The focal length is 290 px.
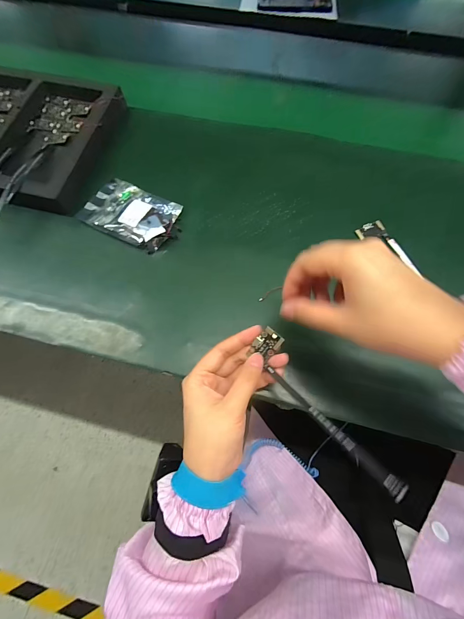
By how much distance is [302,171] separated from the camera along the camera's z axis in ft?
1.383

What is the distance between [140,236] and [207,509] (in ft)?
1.001

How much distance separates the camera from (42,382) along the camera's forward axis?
41.57 inches

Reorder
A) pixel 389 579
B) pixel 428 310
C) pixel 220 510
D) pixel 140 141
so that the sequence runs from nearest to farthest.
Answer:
1. pixel 428 310
2. pixel 220 510
3. pixel 389 579
4. pixel 140 141

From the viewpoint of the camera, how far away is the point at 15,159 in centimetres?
41.6

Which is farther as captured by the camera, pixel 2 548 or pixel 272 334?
pixel 2 548

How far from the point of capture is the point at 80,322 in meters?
0.335

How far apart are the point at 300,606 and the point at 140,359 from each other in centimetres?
24.9

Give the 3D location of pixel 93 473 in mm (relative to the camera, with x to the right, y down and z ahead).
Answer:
(-439, 520, 906)

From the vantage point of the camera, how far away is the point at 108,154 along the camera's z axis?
1.435 ft

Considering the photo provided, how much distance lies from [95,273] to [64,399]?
85.9cm

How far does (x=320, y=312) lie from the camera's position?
0.721 feet

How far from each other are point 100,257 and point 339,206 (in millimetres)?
346

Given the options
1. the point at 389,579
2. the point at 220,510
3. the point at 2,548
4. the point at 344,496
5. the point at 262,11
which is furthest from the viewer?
the point at 2,548

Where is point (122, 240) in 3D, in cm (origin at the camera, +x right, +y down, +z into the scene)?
(-14.1, -8.9, 36.9)

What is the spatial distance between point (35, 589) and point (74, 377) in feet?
1.914

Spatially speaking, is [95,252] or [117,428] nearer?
[95,252]

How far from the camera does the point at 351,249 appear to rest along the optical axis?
0.196 meters

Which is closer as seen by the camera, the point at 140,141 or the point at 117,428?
the point at 140,141

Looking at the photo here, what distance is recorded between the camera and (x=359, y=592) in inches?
9.15

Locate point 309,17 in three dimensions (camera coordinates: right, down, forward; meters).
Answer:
(0.159, -0.596, 0.585)

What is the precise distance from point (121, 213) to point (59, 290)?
12.7cm

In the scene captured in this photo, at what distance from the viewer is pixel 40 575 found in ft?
2.653
